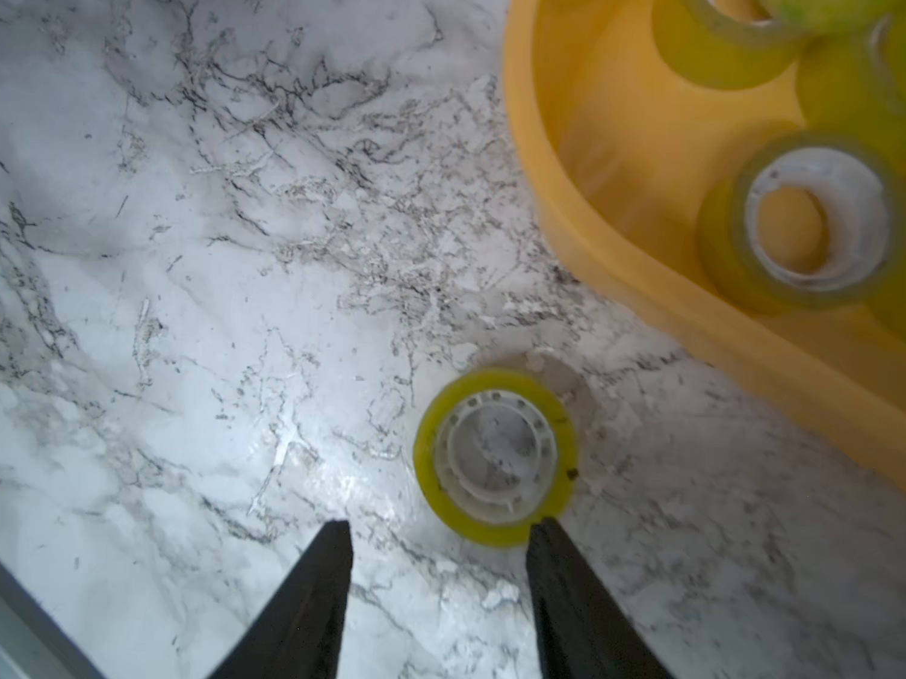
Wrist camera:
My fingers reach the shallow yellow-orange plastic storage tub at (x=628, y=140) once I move 62 mm right, 78 mm up and 86 mm forward.
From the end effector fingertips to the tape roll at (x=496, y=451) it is 46 mm.
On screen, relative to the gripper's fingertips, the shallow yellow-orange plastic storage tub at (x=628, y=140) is higher.
